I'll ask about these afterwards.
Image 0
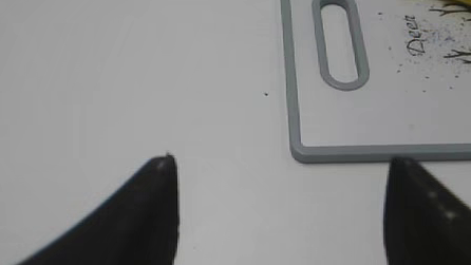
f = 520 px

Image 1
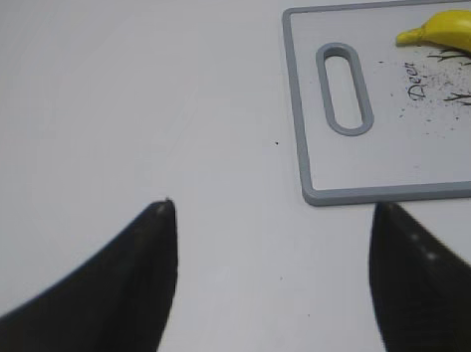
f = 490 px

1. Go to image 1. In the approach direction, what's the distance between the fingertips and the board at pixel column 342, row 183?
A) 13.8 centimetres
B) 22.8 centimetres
B) 22.8 centimetres
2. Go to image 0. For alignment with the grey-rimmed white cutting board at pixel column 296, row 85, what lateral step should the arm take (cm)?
right 1.5 centimetres
